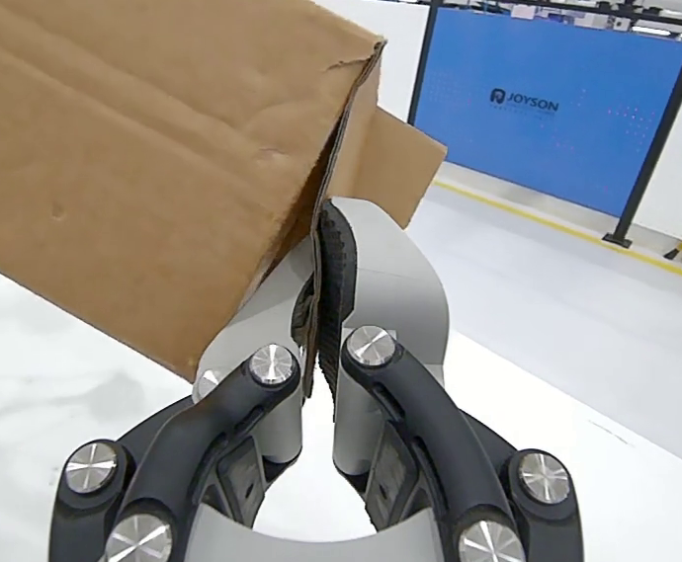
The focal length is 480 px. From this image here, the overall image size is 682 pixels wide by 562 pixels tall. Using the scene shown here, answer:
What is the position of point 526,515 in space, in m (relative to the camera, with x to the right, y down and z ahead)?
(0.026, 0.035, 0.072)

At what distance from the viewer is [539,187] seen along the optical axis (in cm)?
287.5

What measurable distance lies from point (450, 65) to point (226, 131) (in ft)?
10.396

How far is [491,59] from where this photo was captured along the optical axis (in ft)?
9.045

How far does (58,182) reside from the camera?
125 millimetres

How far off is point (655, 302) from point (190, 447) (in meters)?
2.395

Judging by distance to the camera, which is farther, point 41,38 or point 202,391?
point 41,38

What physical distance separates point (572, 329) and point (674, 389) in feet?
1.194

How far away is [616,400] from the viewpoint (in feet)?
4.859

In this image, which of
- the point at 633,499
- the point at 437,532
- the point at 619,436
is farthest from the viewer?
the point at 619,436

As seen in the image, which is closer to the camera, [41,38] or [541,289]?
[41,38]

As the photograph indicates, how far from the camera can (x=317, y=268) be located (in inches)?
4.56

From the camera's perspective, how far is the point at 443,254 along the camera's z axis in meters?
2.180

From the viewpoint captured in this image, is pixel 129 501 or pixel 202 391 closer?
pixel 129 501

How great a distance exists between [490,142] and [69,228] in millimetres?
3105

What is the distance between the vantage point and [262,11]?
10.8cm

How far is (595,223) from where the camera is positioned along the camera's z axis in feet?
9.257

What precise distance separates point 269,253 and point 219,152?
0.088ft

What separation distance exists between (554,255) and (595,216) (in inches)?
28.75

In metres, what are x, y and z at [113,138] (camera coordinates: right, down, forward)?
(-0.061, -0.035, 0.119)

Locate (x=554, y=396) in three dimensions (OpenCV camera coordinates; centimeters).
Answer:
(17.8, 10.5, 42.8)

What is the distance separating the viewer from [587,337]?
1757mm

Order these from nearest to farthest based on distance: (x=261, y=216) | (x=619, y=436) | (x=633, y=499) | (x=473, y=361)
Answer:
(x=261, y=216) < (x=633, y=499) < (x=619, y=436) < (x=473, y=361)
